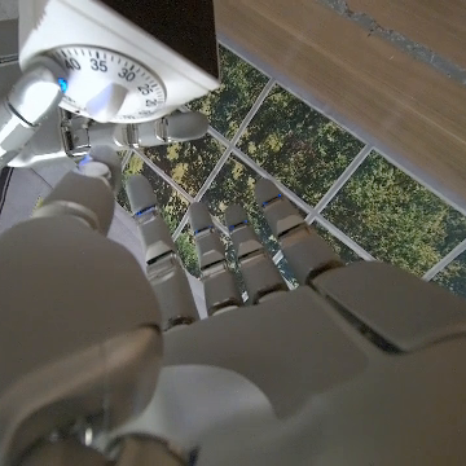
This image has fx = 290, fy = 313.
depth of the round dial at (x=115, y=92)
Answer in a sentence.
The camera is separated from the round dial at (x=115, y=92) by 139 millimetres.
